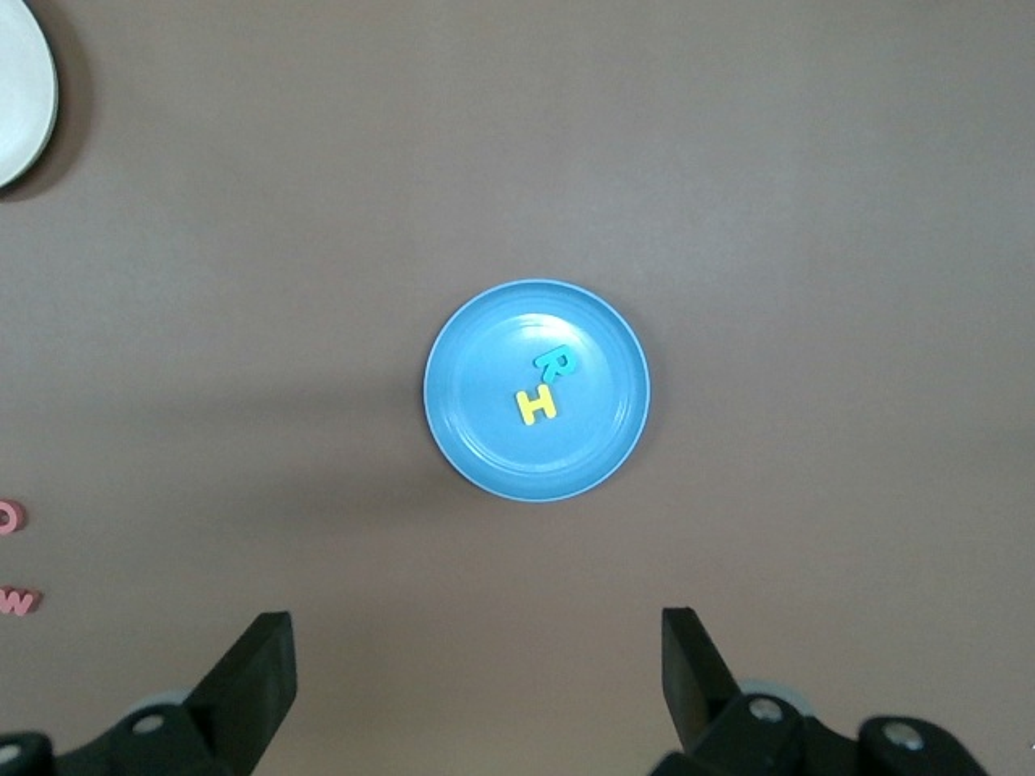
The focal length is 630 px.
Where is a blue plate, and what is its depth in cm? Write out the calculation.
Pixel: (537, 380)
Endpoints: (424, 390), (649, 390)
Size in pixels = 649 - 424 = 225 px
Actual size: about 19.7 cm
Distance from the camera = focal length * actual size / size in pixels = 630 * 19.7 / 225 = 55.2 cm
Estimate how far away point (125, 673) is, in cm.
61.9
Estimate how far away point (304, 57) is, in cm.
53.5
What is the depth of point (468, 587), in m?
0.599
